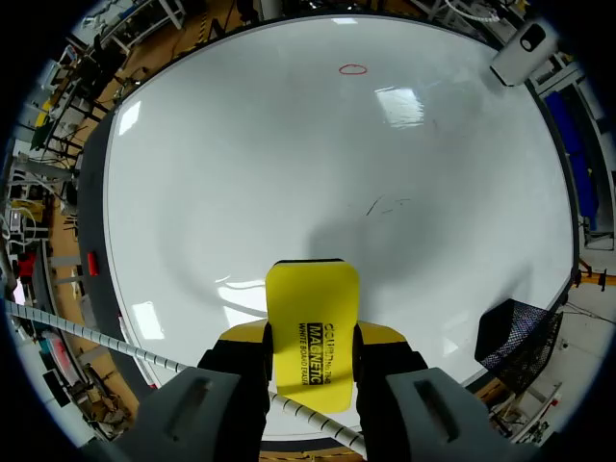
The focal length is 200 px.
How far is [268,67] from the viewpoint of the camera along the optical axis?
0.571 feet

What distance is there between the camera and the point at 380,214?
0.553 feet

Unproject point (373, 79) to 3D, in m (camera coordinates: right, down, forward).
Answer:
(0.068, -0.174, 0.170)

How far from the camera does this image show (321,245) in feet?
0.556

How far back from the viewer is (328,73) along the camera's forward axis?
171mm

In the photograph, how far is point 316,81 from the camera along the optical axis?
0.172m

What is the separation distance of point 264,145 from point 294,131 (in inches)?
1.22

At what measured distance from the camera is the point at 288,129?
17.2 cm

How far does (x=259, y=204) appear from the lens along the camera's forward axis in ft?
0.562

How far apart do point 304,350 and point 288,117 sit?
191mm

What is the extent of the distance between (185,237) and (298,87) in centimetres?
19.3

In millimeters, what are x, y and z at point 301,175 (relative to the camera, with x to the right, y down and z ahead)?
(-10, -52, 171)

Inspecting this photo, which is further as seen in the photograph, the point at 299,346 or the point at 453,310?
the point at 453,310

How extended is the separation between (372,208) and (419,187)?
0.052 m

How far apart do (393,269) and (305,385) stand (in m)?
0.120

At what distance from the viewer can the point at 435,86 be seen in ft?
0.548

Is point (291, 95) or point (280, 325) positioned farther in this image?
point (291, 95)

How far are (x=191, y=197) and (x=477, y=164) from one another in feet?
1.032

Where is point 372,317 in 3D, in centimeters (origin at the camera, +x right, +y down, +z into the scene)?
(5.4, 7.4, 16.8)

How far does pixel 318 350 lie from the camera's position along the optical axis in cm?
9.2
